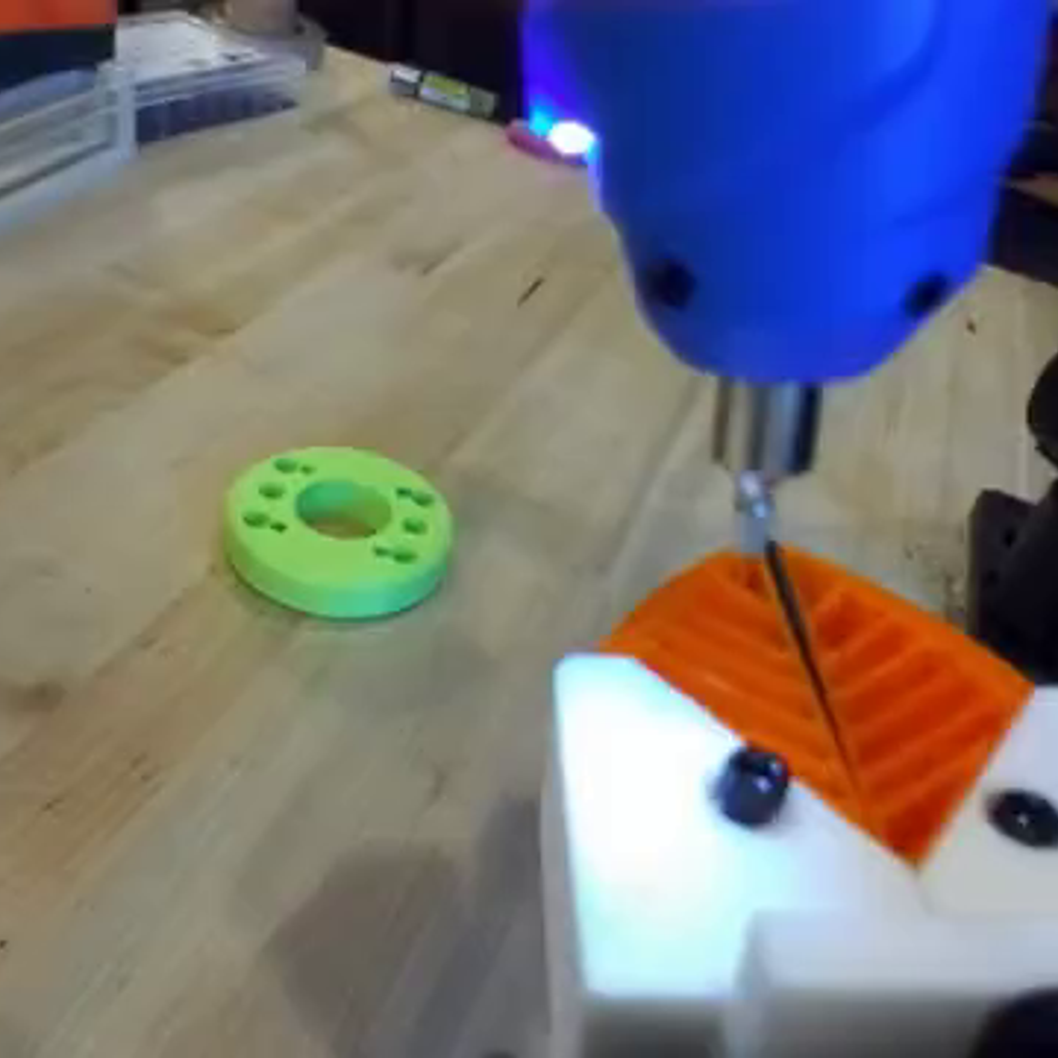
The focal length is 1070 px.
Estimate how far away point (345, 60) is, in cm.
95.1
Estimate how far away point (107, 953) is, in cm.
28.2
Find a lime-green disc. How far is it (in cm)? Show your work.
Position in the image: (336, 518)
Opposite edges: (227, 533), (451, 533)
Apparent span = 451 − 227 = 224 px
Actual span ≈ 8.5 cm
Distance = focal length × actual span ÷ apparent span = 1070 × 8.5 ÷ 224 = 40.6 cm
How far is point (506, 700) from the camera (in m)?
0.38
